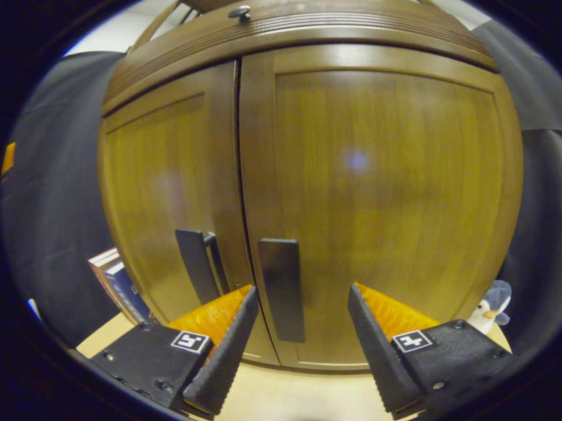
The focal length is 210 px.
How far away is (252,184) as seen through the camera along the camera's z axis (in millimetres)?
166

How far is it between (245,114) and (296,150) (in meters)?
0.057

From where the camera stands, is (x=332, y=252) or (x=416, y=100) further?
(x=332, y=252)

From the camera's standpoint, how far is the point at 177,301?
25.7cm

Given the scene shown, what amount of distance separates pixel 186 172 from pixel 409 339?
0.218m

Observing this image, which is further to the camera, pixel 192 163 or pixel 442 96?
pixel 192 163

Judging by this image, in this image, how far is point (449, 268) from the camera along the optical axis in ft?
0.462

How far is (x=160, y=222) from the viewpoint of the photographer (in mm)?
212

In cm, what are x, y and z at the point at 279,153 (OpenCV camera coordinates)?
(-0.2, -5.0, 15.3)

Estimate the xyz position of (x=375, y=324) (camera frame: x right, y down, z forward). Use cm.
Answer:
(4.8, 6.9, 8.3)

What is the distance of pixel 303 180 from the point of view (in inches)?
6.07

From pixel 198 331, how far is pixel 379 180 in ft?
0.536

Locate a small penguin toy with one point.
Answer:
[487, 306]

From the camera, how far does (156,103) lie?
0.550 feet

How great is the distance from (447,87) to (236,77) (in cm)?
18.1

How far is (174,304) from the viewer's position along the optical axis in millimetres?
265

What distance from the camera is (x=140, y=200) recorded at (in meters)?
0.213
